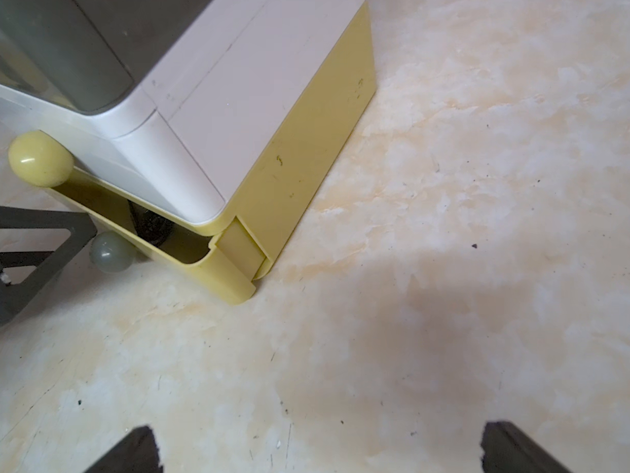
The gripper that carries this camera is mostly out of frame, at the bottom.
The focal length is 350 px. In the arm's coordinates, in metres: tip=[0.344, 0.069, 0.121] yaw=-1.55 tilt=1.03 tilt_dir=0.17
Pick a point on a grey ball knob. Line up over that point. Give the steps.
Grey ball knob: at (111, 253)
Spot straight below the gripper: (367, 467)
Offset right in the image ≈ -0.173 m
Offset up in the image ≈ 0.125 m
Image right, in the arm's axes = (cos(yaw), sin(yaw)) = (cos(-1.55), sin(-1.55)) = (0.021, -1.000)
Image up, in the arm's axes = (-sin(yaw), cos(yaw)) = (1.000, 0.021)
Move = offset right · image right + offset up · image up = -0.173 · (0.021, -1.000) + 0.125 · (1.000, 0.021) = (0.121, 0.176) m
Goal = tip + move = (0.344, 0.069) + (0.121, 0.176) = (0.465, 0.245) m
Distance to move = √(0.121² + 0.176²) = 0.214 m
Lined up before moving (within 0.02 m)? 0.214 ≥ 0.02, so no
